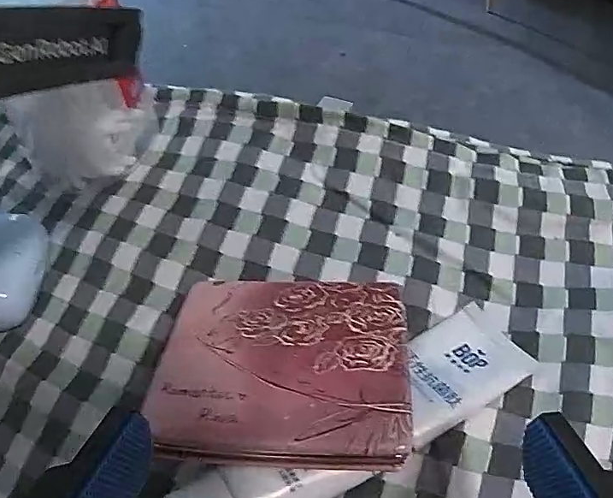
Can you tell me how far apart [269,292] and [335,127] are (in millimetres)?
87

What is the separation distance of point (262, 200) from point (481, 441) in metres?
0.12

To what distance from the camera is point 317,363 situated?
141 mm

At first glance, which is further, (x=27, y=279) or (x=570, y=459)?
(x=27, y=279)

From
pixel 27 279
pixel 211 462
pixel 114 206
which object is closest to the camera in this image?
pixel 211 462

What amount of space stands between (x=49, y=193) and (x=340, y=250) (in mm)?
132

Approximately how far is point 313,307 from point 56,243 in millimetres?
111

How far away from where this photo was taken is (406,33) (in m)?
1.31

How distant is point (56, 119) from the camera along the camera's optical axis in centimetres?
18.1

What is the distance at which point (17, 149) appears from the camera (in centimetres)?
23.4

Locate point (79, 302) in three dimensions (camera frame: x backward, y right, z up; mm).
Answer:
(-178, -82, -19)

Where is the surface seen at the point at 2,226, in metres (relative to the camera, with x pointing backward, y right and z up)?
(-0.180, -0.117, 0.010)

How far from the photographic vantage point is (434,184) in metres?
0.20

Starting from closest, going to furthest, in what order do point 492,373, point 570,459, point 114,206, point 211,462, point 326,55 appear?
point 570,459, point 211,462, point 492,373, point 114,206, point 326,55

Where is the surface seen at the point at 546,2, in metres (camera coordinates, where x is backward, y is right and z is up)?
(-1.485, 0.780, 0.825)

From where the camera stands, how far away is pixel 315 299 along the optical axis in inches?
6.40

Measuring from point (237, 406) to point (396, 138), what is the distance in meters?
0.13

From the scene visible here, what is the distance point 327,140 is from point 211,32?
130.3 centimetres

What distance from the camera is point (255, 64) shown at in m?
1.24

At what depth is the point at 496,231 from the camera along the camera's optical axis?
185 millimetres

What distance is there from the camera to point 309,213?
0.20m

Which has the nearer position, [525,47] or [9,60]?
[9,60]

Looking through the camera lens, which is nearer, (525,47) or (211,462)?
(211,462)
